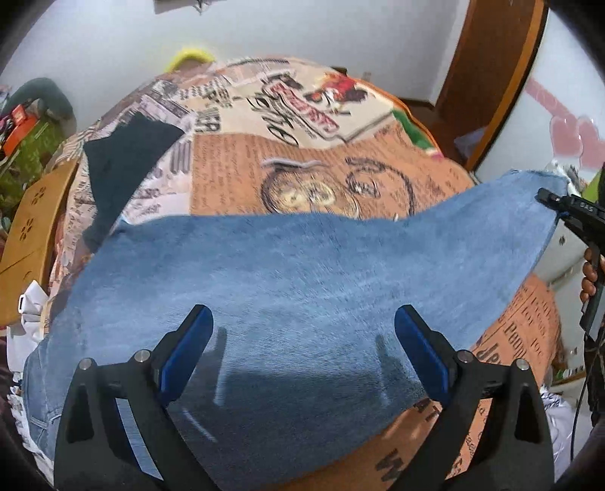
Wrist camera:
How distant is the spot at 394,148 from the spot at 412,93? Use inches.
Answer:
77.6in.
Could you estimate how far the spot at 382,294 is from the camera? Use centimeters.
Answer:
17.4cm.
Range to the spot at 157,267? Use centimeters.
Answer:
16.8cm.
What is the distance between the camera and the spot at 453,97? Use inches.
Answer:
57.8in.
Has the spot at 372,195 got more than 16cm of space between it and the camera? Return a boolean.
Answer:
True
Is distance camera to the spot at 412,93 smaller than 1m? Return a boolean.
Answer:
False
